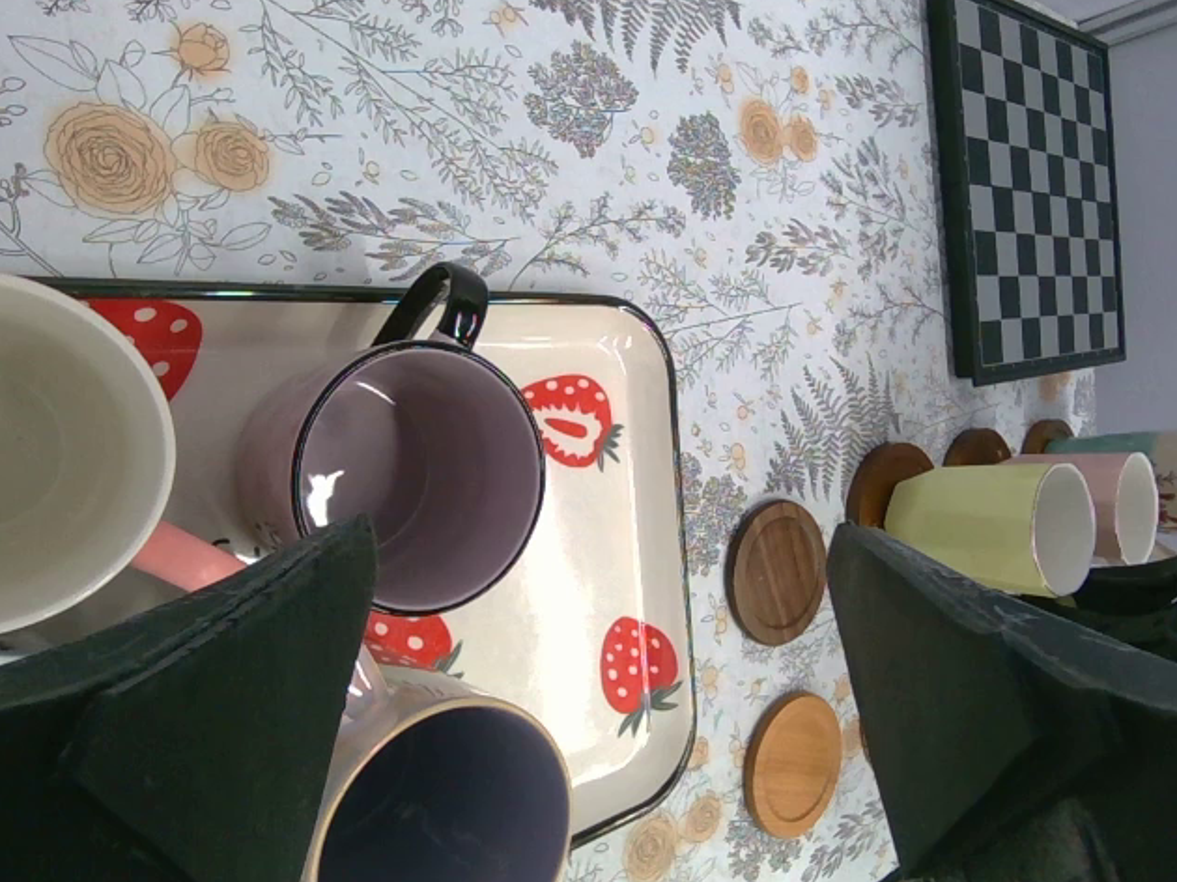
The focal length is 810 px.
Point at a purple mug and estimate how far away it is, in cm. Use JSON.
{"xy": [393, 436], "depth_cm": 33.9}
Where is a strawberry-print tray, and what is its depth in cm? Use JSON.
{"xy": [568, 640], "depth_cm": 40.3}
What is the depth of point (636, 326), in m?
0.42
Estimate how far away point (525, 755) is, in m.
0.26
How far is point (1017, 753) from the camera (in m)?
0.08
